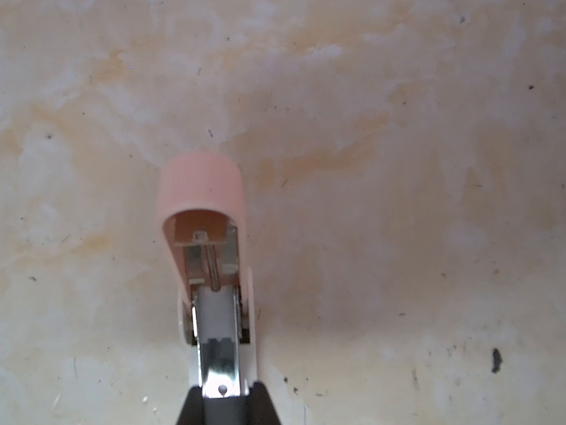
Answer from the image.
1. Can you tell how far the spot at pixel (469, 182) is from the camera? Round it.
Roughly 16 cm.
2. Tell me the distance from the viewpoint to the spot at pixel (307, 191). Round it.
15 cm.
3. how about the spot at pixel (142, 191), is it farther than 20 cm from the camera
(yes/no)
no
